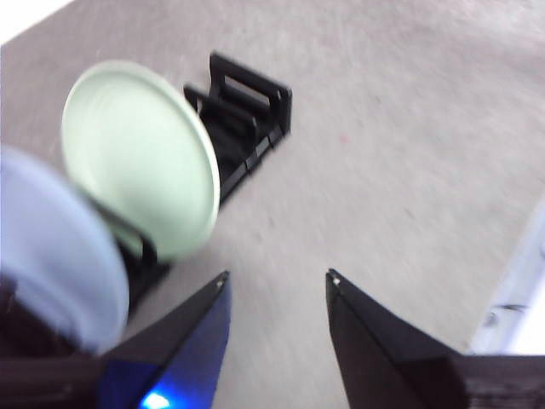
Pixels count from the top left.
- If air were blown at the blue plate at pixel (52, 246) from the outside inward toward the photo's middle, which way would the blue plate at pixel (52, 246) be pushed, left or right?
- right
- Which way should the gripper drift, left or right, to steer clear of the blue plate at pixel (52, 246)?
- right
